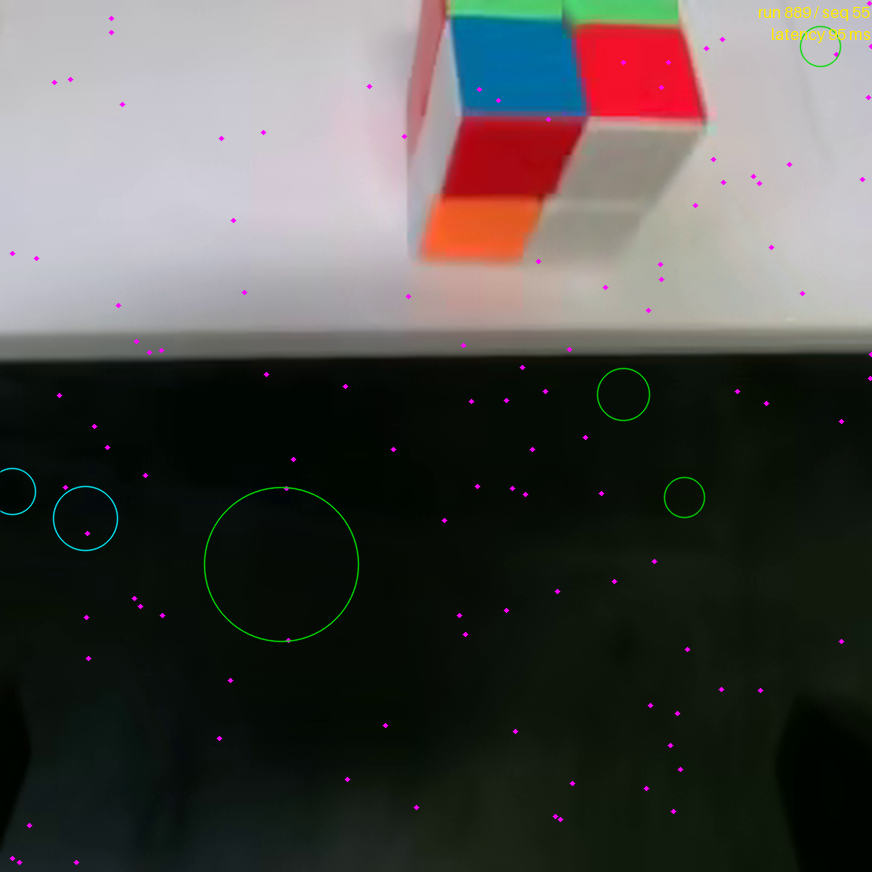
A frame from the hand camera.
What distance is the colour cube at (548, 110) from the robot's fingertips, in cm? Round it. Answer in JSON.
{"value_cm": 11}
